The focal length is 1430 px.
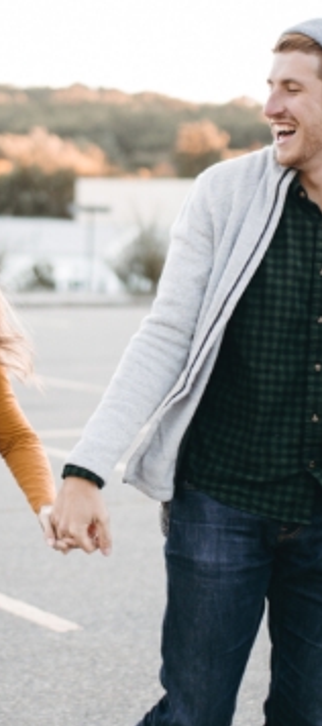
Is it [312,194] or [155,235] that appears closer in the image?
[312,194]

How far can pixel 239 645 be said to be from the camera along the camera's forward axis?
2774mm

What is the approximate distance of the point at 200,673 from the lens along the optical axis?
9.00 ft

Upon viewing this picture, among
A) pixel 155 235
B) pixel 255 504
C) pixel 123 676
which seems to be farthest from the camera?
pixel 155 235

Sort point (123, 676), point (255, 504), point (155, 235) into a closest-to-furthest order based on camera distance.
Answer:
1. point (255, 504)
2. point (123, 676)
3. point (155, 235)

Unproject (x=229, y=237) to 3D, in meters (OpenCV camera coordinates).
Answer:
(0.13, -0.24, 2.75)

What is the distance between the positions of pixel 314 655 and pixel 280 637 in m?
0.10

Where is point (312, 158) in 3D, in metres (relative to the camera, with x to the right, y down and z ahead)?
(0.29, -0.39, 2.76)

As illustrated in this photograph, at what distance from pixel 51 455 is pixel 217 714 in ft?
23.7

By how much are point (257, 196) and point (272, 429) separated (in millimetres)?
443

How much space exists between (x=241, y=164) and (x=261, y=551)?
75 centimetres

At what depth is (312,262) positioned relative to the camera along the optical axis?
109 inches

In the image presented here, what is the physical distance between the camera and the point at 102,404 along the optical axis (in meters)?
2.79

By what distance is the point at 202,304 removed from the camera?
279 centimetres

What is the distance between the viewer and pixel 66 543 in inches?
107

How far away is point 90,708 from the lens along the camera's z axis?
4748 millimetres

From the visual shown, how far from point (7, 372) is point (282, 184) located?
771 mm

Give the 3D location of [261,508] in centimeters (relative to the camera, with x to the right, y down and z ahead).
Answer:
(19, 28, 273)

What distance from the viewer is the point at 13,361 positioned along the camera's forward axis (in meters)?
3.09

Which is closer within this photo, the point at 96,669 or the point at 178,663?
the point at 178,663

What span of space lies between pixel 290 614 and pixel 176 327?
0.61 meters

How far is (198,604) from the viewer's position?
274cm

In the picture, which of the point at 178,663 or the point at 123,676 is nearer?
the point at 178,663
